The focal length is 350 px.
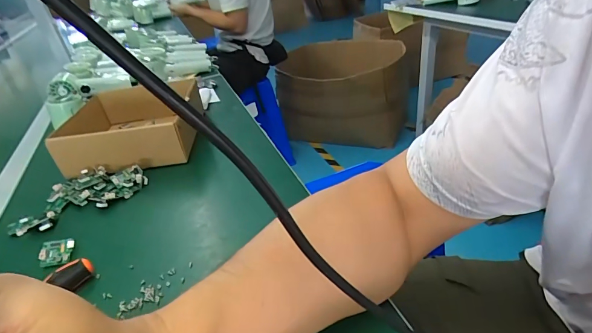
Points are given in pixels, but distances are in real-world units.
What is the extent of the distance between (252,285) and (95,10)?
88.59 inches

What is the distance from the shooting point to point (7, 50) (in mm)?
2003

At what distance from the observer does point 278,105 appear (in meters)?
1.965

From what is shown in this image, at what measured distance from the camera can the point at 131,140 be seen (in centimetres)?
51.5

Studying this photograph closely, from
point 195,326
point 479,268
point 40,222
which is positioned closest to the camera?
point 195,326

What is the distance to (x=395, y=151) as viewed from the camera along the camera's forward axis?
1996mm

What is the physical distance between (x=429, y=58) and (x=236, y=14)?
824 mm

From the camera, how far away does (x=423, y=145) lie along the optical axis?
0.288 m

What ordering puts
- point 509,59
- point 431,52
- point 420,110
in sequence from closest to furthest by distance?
point 509,59, point 431,52, point 420,110

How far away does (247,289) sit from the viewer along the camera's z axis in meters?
0.202

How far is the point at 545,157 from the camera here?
22.2 centimetres

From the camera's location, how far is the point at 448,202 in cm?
27.6

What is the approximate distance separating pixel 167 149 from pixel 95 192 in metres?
0.114

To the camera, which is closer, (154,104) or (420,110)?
(154,104)

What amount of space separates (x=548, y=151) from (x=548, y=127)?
0.016 metres

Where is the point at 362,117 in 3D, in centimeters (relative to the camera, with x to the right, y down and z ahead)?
(34.4, -25.3, 182.5)

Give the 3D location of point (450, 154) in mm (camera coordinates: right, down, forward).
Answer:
(114, -9, 259)

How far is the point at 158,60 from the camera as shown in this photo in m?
0.905

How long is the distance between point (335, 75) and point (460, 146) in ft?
6.690

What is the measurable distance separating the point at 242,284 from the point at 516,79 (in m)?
0.215

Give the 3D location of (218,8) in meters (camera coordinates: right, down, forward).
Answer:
(-0.332, -0.675, 1.498)

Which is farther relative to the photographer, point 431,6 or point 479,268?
point 431,6
